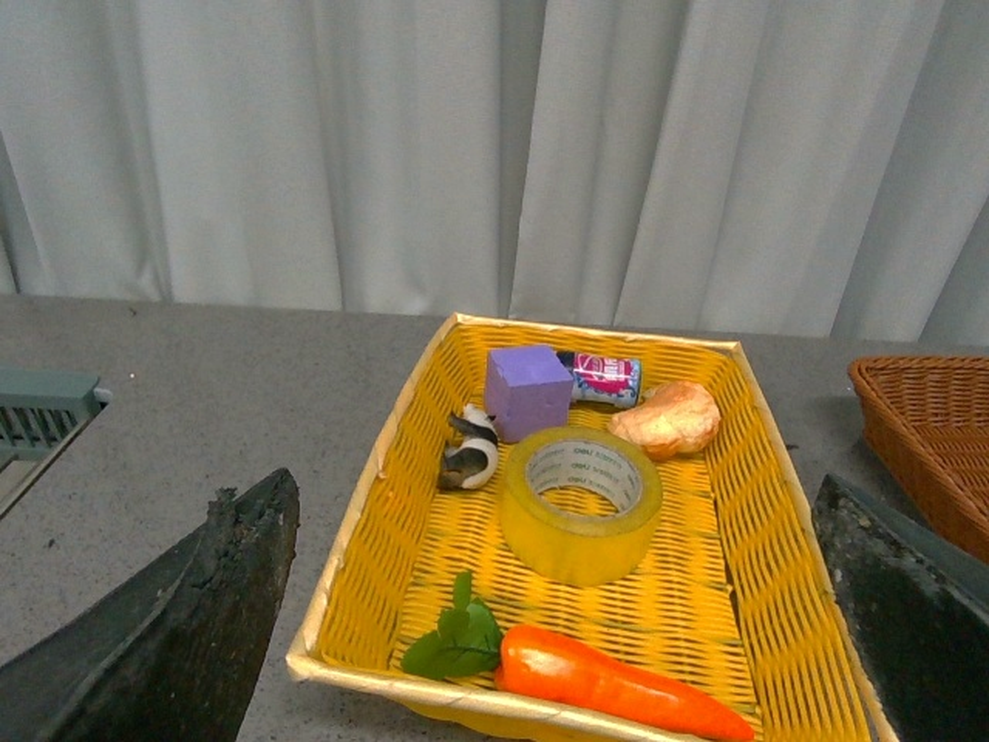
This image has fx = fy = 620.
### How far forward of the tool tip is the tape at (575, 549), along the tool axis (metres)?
0.210 metres

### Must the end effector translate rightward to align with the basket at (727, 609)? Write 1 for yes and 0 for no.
1

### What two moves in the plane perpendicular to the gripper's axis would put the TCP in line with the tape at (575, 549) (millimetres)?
43 millimetres to the right / 226 millimetres down

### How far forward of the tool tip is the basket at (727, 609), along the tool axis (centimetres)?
19.5 centimetres

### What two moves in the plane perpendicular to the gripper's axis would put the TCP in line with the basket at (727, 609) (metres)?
0.144 metres to the right / 0.266 metres down

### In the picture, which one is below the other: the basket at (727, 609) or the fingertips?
the basket at (727, 609)

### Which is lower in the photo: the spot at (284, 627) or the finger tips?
the spot at (284, 627)

